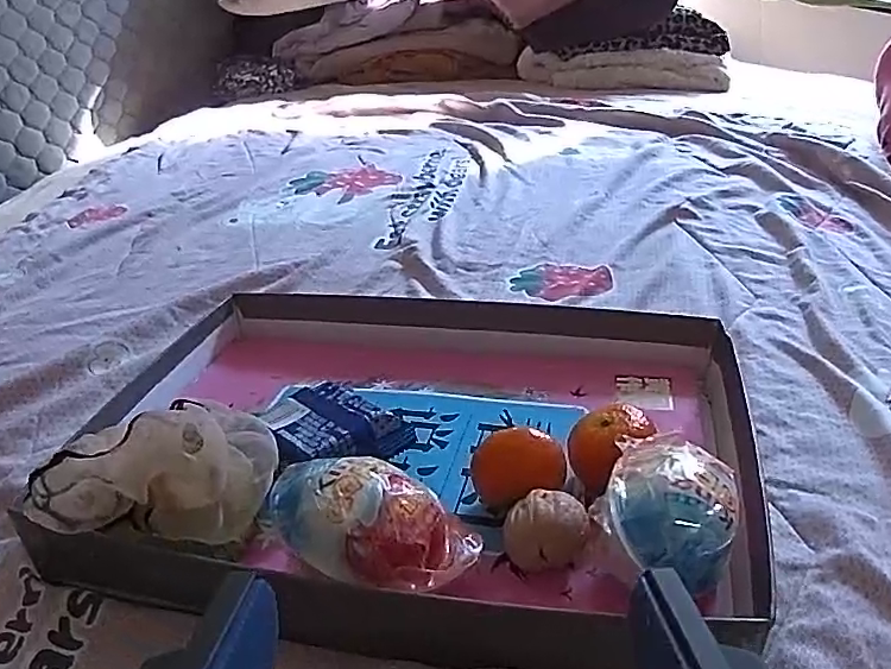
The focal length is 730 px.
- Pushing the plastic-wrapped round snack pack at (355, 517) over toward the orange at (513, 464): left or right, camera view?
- right
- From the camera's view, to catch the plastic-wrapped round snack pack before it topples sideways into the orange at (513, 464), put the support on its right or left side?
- right
